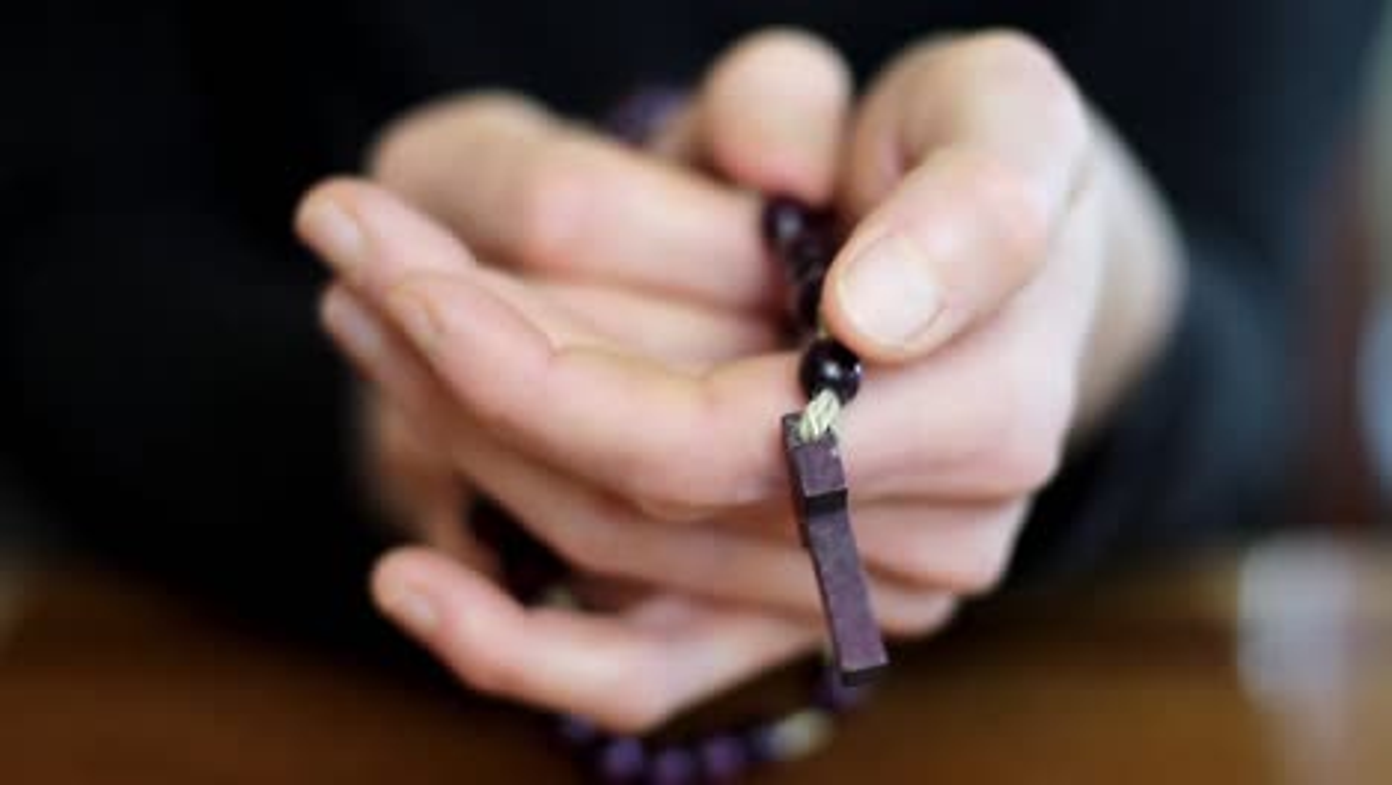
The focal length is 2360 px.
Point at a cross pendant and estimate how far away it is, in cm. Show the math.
Pixel: (834, 551)
Edge pixels: (798, 414), (864, 682)
Size in the image = √((864 − 798)² + (682 − 414)²) = 276 px
True size ≈ 3.5 cm
Depth = focal length × true size ÷ size in the image = 2360 × 3.5 ÷ 276 = 29.9 cm
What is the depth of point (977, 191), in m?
0.321
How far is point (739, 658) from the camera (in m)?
0.375
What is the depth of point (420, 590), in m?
0.349
